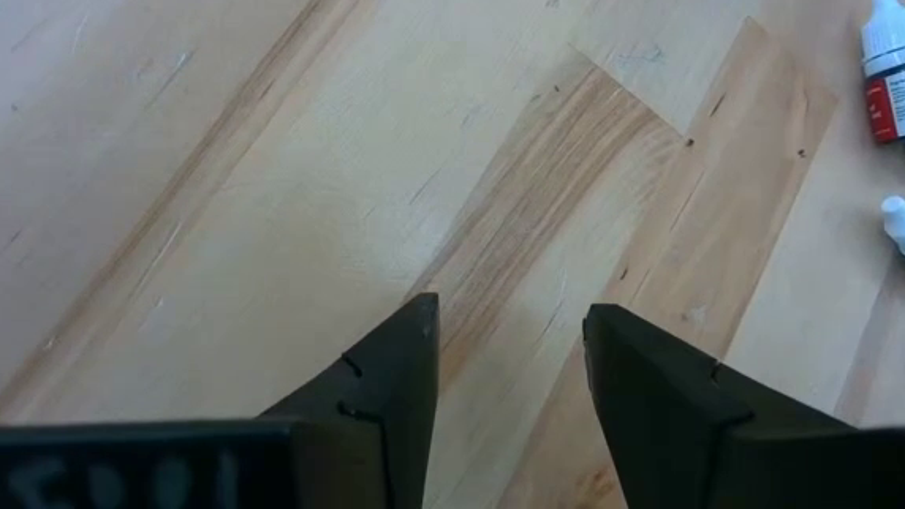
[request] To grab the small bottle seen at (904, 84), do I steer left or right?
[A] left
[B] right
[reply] B
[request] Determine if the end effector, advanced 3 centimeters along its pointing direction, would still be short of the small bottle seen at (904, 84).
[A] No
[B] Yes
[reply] B
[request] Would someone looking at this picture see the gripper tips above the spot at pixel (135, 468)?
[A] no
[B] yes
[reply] B
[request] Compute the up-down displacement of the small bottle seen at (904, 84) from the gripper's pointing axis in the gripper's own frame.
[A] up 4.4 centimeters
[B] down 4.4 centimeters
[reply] A
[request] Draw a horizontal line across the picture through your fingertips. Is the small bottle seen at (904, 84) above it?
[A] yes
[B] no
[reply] A
